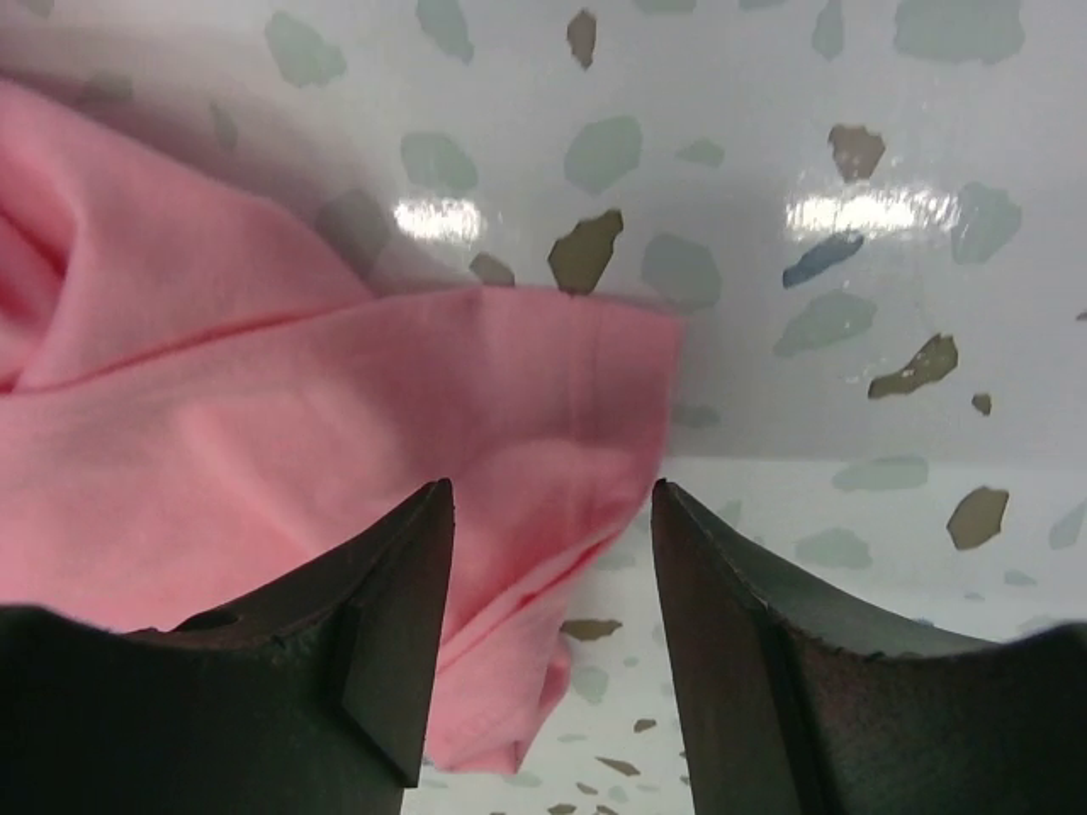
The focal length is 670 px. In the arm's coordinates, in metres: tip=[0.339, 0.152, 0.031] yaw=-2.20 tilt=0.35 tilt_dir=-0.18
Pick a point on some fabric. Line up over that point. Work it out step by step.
Fabric: pixel (221, 408)
Spot straight below the gripper: (556, 479)
Error right in the picture: about -0.065 m
Error up in the picture: about 0.025 m
Picture right, in the arm's axes = (cos(yaw), sin(yaw)) = (cos(-2.20), sin(-2.20)) = (-0.589, -0.808)
Picture up, in the arm's axes = (-sin(yaw), cos(yaw)) = (0.808, -0.589)
Move = error right * picture right + error up * picture up = -0.065 * (-0.589, -0.808) + 0.025 * (0.808, -0.589) = (0.058, 0.038) m
New position = tip + move = (0.339, 0.152) + (0.058, 0.038) = (0.397, 0.190) m
Length of the move = sqrt(0.058^2 + 0.038^2) = 0.069 m
Lined up before moving (within 0.02 m)? 0.069 >= 0.02, so no
